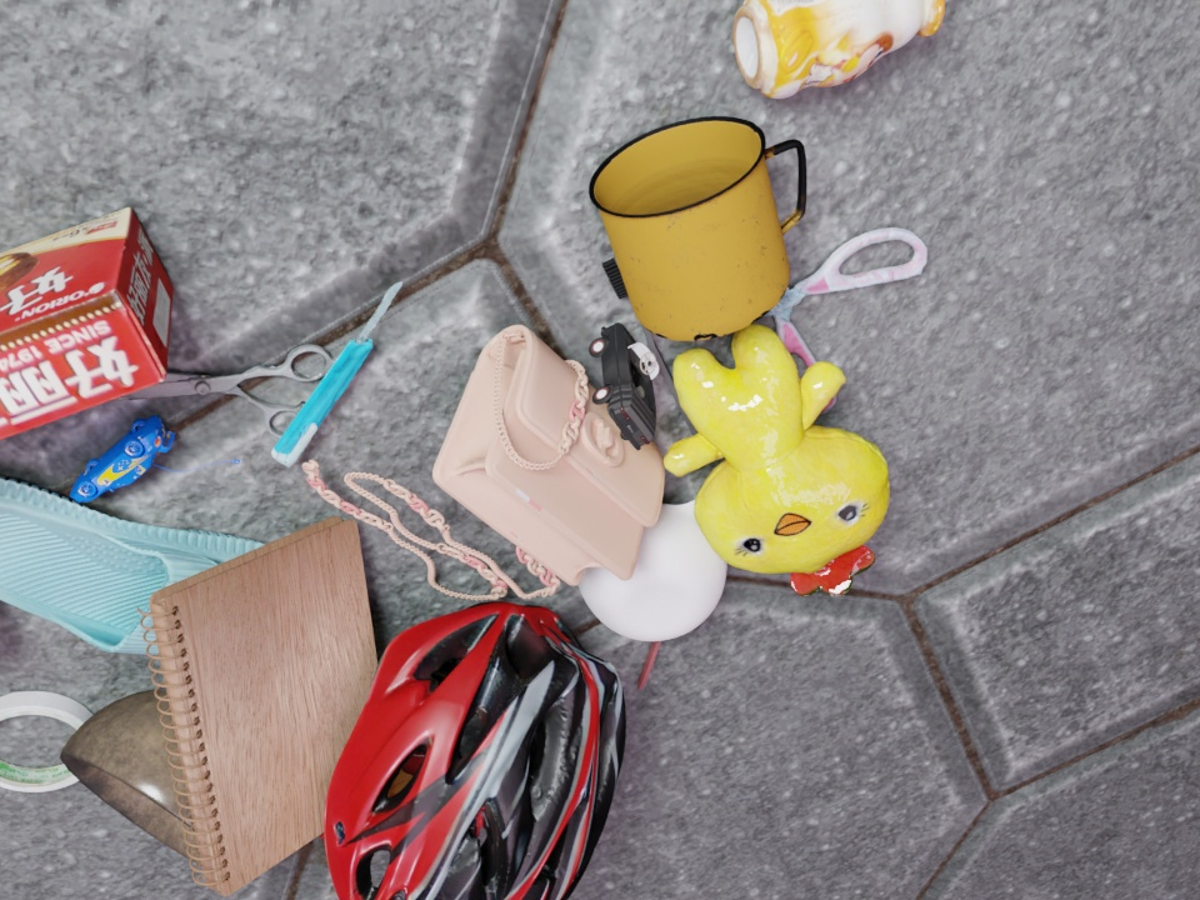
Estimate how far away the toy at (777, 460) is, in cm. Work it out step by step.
Opposite edges: (761, 325), (761, 573)
Physical size parallel to the image plane: about 17.1 cm
Apparent size = 573 - 325 = 248 px
Focal length: about 1150 px
Depth = focal length * physical size / apparent size = 1150 * 17.1 / 248 = 79.3 cm
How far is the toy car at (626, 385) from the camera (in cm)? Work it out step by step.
Opposite edges: (601, 329), (644, 444)
Physical size parallel to the image plane: about 7.8 cm
Apparent size = sqrt((644 - 601)^2 + (444 - 329)^2) = 123 px
Depth = focal length * physical size / apparent size = 1150 * 7.8 / 123 = 72.9 cm
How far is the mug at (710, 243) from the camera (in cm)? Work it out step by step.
Opposite edges: (700, 117), (700, 339)
Physical size parallel to the image plane: about 13.0 cm
Apparent size = 339 - 117 = 222 px
Depth = focal length * physical size / apparent size = 1150 * 13.0 / 222 = 67.3 cm
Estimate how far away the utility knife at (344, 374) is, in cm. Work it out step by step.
Opposite edges: (402, 283), (279, 463)
Physical size parallel to the image plane: about 13.8 cm
Apparent size = sqrt((402 - 279)^2 + (463 - 283)^2) = 218 px
Depth = focal length * physical size / apparent size = 1150 * 13.8 / 218 = 72.8 cm
